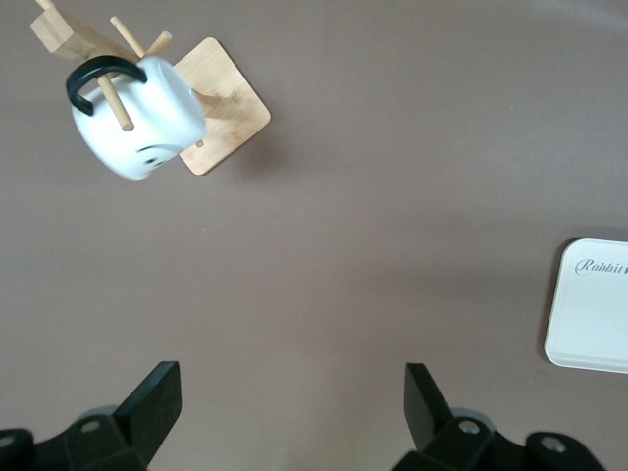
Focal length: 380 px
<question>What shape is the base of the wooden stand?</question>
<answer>A rectangle with rounded corners</answer>
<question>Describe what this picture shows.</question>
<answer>A white mug with a black handle hangs on a wooden mug stand at the upper left, a white flat item with lettering sits at the right edge, and two black gripper fingers show at the bottom.</answer>
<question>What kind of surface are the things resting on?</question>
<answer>They are on a plain, smooth, greyish-brown surface.</answer>
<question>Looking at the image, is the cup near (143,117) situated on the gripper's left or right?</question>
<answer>left</answer>
